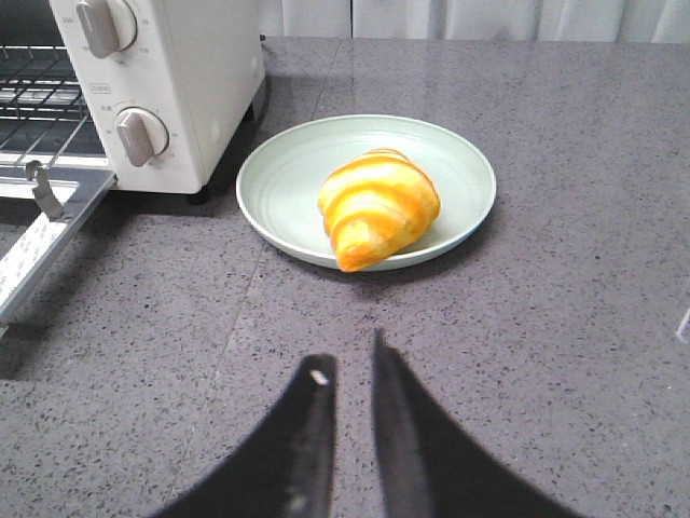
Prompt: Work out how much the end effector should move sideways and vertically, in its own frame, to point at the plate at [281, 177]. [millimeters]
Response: 55 mm to the left and 31 mm down

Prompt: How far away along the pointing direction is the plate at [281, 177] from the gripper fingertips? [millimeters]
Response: 337 mm

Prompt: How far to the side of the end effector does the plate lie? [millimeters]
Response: 55 mm to the left

